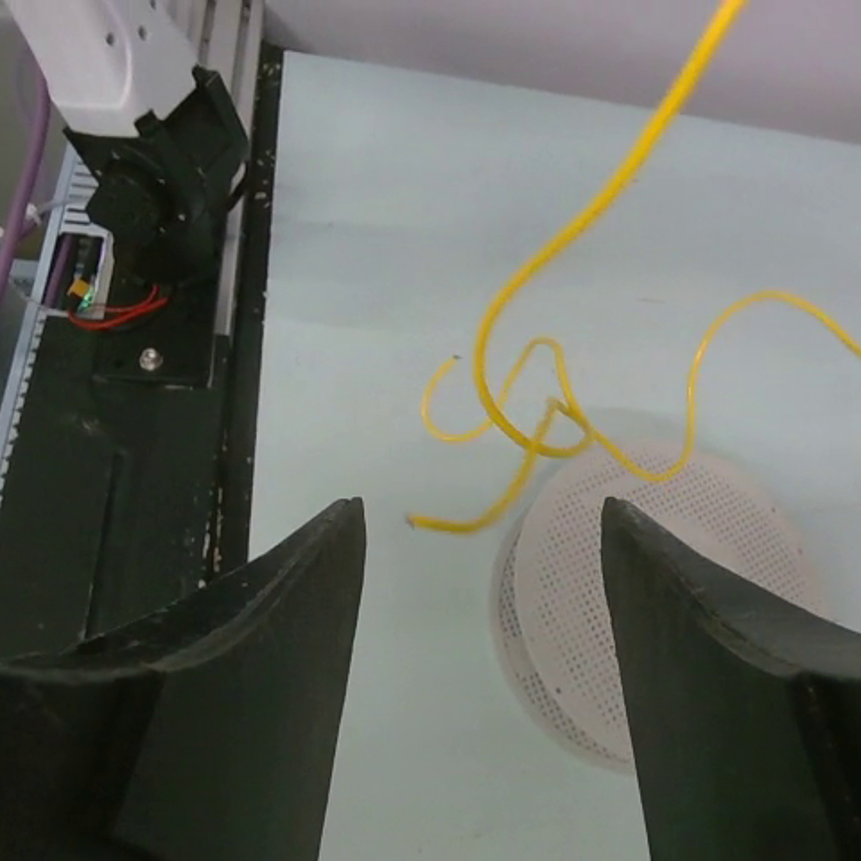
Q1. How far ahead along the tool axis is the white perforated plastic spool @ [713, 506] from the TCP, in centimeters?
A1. Estimated 16.4 cm.

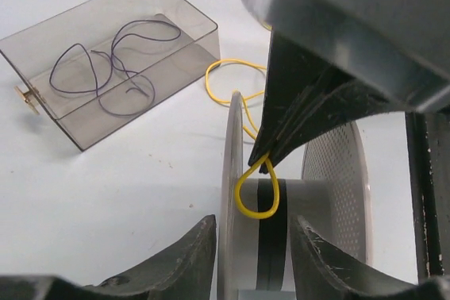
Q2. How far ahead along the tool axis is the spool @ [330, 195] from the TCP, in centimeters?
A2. Estimated 3.6 cm.

